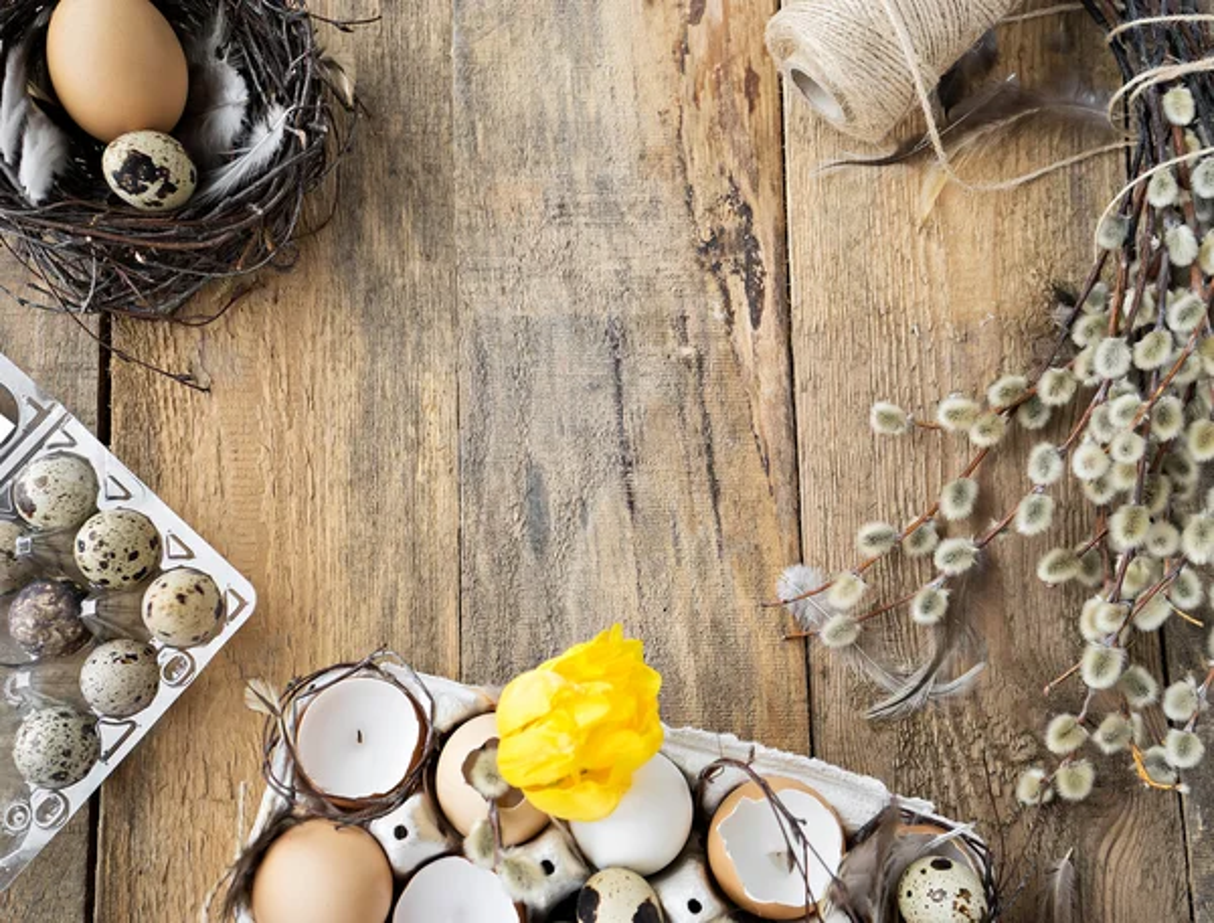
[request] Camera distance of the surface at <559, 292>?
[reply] about 68.5 centimetres
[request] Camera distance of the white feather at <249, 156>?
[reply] about 64.3 centimetres
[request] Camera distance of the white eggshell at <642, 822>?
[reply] about 57.2 centimetres
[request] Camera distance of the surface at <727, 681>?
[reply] about 66.5 centimetres
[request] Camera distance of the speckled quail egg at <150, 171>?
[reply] about 62.7 centimetres
